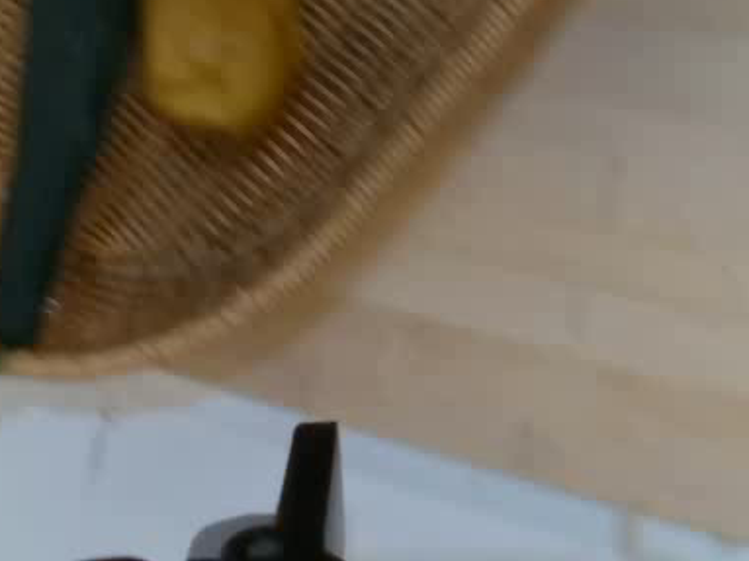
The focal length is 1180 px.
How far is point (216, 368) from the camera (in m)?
0.453
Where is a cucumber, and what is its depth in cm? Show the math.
Pixel: (85, 6)
Edge pixels: (25, 58), (122, 70)
Span in pixels = √((122 − 25)² + (70 − 58)²) = 98 px
True span ≈ 3.1 cm
Distance from the camera = focal length × true span ÷ span in pixels = 1180 × 3.1 ÷ 98 = 37.3 cm
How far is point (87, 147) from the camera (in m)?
0.392
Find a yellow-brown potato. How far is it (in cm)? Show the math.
Pixel: (223, 34)
Edge pixels: (143, 17), (298, 17)
Span in pixels = 298 − 143 = 155 px
True span ≈ 5.2 cm
Distance from the camera = focal length × true span ÷ span in pixels = 1180 × 5.2 ÷ 155 = 39.6 cm
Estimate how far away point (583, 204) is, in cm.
42.4
